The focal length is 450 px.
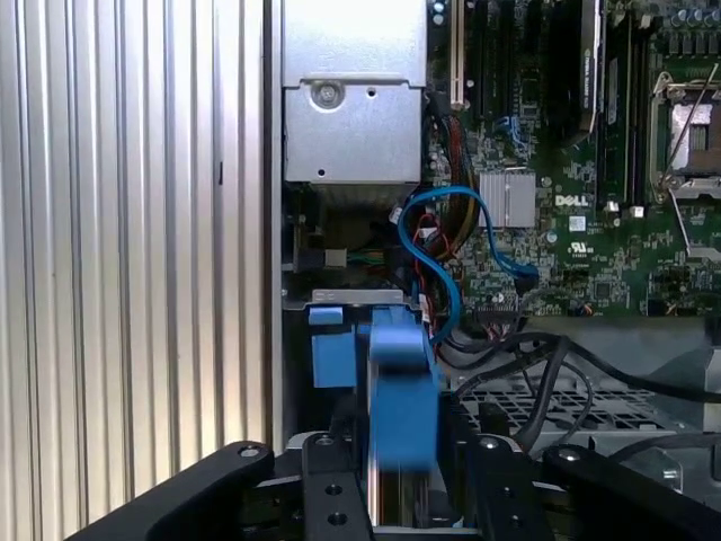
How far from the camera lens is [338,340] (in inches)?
8.51

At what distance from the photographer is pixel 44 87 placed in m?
0.36

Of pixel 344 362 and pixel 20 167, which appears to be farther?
pixel 20 167

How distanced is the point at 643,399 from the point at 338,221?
269 millimetres

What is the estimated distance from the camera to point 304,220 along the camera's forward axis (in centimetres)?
23.7

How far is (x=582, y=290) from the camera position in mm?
355

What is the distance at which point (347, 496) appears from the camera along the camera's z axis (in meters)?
0.09

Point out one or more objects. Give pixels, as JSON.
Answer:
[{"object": "blue wire", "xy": [452, 292]}, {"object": "disk", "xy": [400, 395]}]

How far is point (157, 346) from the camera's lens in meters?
0.37

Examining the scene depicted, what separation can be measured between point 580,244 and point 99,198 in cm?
38.9

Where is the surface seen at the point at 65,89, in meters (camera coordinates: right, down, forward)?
(-0.238, -0.152, 0.358)

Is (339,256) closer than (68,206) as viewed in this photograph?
Yes

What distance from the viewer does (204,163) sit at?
1.195 feet

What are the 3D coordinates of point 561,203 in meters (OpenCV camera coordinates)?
(0.159, -0.058, 0.349)

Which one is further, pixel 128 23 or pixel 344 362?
pixel 128 23

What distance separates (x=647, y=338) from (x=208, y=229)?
0.38m

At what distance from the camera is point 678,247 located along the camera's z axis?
0.36 metres

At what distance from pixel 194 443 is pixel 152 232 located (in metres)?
0.18
